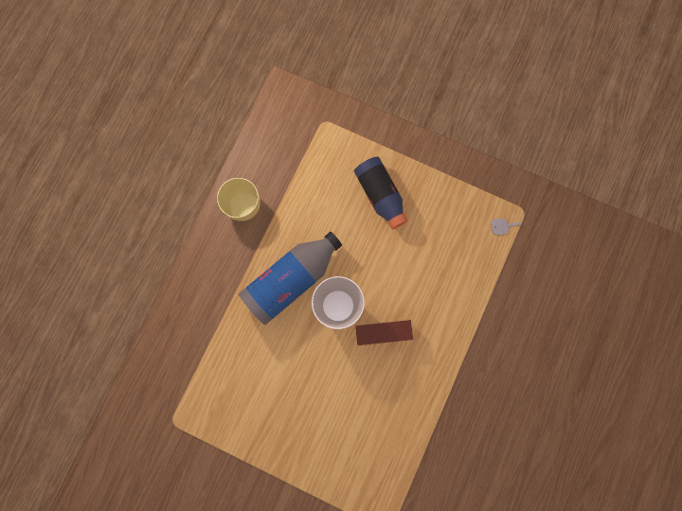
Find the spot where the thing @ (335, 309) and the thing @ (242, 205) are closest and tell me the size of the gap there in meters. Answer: 0.163
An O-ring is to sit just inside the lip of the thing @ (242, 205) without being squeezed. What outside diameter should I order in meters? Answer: 0.063
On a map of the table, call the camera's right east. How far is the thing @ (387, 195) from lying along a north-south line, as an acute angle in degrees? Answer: 28
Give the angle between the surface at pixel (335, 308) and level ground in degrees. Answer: 0
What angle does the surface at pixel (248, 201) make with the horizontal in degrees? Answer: 1
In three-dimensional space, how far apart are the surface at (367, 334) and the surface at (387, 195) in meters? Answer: 0.222
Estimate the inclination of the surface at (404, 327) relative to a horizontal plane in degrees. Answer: 0
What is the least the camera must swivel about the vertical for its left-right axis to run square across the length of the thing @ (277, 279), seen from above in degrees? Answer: 49
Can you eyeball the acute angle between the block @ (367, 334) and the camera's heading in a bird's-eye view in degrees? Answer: 84
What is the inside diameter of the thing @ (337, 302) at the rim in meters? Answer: 0.074
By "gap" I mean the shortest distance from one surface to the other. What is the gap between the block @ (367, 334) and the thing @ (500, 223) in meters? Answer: 0.204
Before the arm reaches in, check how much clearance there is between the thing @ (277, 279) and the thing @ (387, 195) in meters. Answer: 0.079
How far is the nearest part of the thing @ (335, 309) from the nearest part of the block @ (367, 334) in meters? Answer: 0.012
